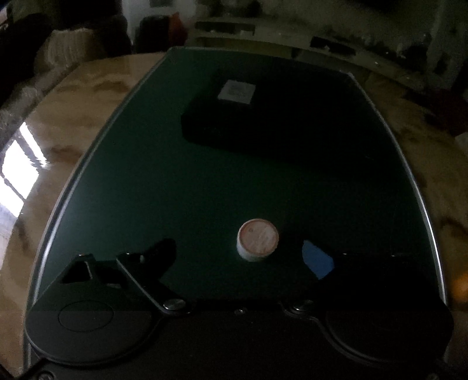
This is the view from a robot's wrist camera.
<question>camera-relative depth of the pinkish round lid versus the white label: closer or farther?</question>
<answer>Closer.</answer>
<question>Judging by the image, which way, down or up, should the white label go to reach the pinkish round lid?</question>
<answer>Down.</answer>
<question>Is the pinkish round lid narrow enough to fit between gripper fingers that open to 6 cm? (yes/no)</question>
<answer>Yes.</answer>
